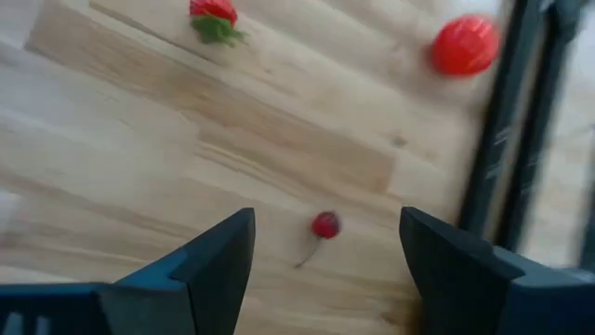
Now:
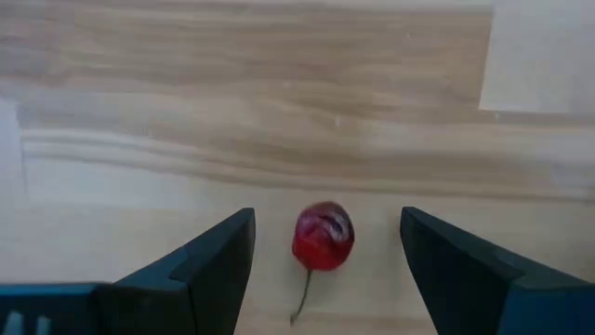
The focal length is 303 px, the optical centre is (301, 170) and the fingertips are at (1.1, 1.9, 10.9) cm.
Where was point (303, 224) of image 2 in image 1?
[324, 214]
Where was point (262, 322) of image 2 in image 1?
[274, 265]
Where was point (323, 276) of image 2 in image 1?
[325, 242]
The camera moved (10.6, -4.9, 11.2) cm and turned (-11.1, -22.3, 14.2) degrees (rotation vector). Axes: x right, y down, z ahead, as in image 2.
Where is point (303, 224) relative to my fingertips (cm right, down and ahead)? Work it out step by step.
Same point in image 1: (324, 214)
Lens distortion: small
Without the rotation = (324, 214) rotated by (11.1, 22.3, -14.2) degrees = (455, 133)
Parallax in x = 455 − 303 = 152 px
Pixels from centre = 455 − 301 = 154 px
Depth = (focal length × move right − pixels from centre × move ahead) ÷ parallax = (303 × 10.6 − 154 × 11.2) ÷ 152 = (3211.8 − 1724.8) ÷ 152 = 1487 ÷ 152 = 9.8 cm
Right of the camera = (x − centre x) × depth ÷ focal length = (303 − 301) × 9.8 ÷ 303 = 0.1 cm
Down from the camera = (y − centre y) × depth ÷ focal length = (224 − 170) × 9.8 ÷ 303 = 1.7 cm
Offset = (right, down, depth) − fingertips = (0.1, 1.7, 9.8) − (1.1, 1.9, 10.9) = (-1.0, -0.2, -1.1) cm
Would closing now pinch that exact spot? yes
